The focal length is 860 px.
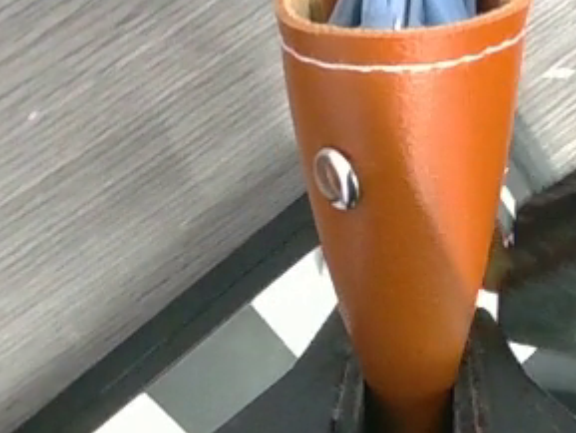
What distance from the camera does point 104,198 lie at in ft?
0.806

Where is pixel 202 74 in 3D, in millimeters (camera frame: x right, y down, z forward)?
(-23, -39, 244)

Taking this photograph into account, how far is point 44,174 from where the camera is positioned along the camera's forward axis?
24.0 centimetres

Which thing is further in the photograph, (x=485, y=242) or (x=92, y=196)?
(x=92, y=196)

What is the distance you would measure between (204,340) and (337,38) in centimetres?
15.4

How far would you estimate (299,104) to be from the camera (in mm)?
87

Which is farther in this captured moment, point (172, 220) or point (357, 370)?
point (172, 220)

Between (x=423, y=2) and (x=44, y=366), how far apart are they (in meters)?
0.186

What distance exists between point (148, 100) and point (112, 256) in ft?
0.146

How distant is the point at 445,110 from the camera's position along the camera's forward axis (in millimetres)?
82

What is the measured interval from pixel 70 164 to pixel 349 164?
0.168 m

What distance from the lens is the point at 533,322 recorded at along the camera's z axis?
0.114 m

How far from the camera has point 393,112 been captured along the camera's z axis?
8.1 centimetres

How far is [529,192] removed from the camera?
0.263 m

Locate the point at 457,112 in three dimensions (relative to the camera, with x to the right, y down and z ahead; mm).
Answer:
(17, -10, 83)

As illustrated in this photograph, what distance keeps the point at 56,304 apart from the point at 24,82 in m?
0.061

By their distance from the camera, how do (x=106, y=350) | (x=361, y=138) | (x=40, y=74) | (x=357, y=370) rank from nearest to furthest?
(x=361, y=138) → (x=357, y=370) → (x=40, y=74) → (x=106, y=350)

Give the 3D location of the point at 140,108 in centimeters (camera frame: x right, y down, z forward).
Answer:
(-3.9, -2.9, 24.2)

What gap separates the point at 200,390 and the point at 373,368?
13.2 cm

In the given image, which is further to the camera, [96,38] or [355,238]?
[96,38]

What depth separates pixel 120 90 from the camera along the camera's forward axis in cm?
24.0

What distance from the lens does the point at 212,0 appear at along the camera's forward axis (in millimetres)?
240

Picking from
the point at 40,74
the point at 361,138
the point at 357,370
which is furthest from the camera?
the point at 40,74
